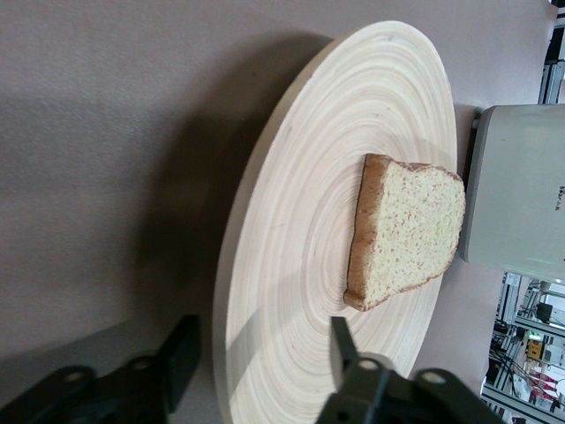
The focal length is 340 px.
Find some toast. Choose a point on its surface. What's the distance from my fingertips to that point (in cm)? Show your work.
Where the fingertips would meet: pixel (263, 345), depth ~ 16.4 cm
Toast: pixel (406, 229), depth ~ 27.8 cm
Forward = object depth - fingertip depth = 27.8 - 16.4 = 11.4 cm
Right of the fingertips ~ 10.9 cm
Down from the fingertips ~ -5.1 cm
Total distance = sqrt(forward**2 + right**2 + down**2) = sqrt(11.4**2 + 10.9**2 + (-5.1)**2) = 16.6 cm
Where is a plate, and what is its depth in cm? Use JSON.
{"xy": [291, 264], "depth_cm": 19.8}
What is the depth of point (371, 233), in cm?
24.5
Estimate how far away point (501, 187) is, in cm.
48.1
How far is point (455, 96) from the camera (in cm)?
43.1
